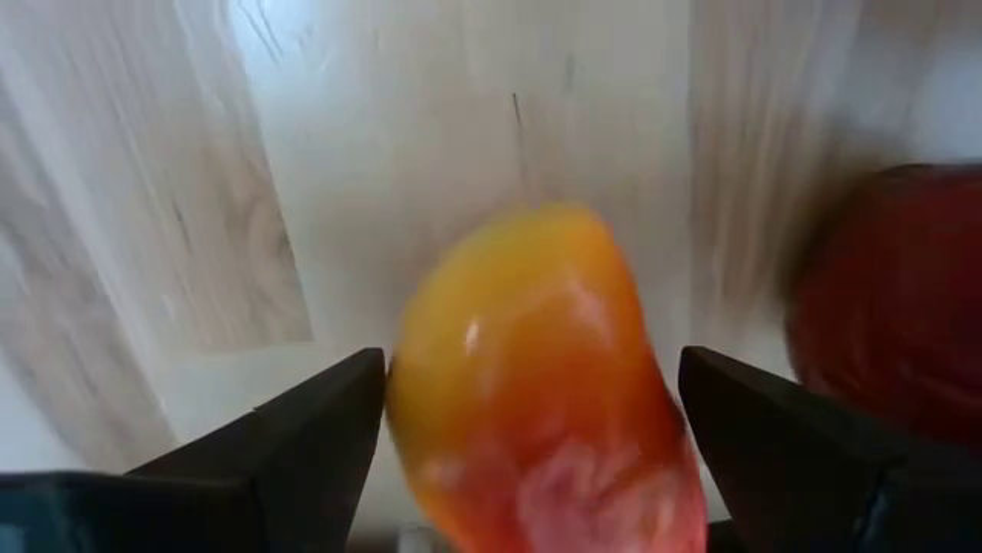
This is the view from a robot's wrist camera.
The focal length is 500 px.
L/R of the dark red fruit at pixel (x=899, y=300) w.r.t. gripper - Right.
